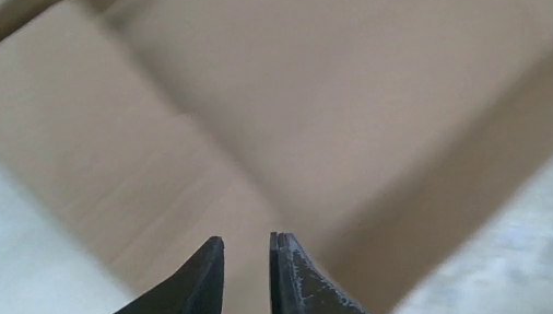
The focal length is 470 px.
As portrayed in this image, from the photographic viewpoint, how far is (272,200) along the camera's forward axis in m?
0.26

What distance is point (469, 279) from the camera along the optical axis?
1.005ft

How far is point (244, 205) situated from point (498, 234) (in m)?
0.20

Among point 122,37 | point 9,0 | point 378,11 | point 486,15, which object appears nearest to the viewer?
point 9,0

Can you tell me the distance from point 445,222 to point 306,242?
7.6 cm

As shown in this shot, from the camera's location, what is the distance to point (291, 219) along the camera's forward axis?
264 millimetres

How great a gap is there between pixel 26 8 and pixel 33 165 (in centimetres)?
6.1

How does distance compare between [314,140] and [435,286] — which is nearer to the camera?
[314,140]

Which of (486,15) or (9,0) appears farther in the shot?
(486,15)

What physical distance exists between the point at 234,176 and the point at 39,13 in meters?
0.10

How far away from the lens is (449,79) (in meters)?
0.30

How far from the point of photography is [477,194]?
0.26 m

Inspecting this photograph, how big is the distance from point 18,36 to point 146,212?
0.08 m

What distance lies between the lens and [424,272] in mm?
234

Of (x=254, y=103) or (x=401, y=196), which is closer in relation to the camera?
(x=254, y=103)

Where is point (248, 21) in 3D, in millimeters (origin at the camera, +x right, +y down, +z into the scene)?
(-15, -73, 254)

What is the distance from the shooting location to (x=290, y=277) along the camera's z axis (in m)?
0.10

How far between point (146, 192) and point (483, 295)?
0.24 meters

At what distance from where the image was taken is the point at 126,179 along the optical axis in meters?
0.18

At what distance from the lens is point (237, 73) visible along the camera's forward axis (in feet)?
0.83

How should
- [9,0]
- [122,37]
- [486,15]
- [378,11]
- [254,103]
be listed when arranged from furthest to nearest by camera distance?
1. [486,15]
2. [378,11]
3. [254,103]
4. [122,37]
5. [9,0]

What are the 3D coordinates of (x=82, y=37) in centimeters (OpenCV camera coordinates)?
(-7.1, -4.4, 17.2)

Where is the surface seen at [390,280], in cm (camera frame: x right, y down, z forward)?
(5.9, 6.4, 24.2)
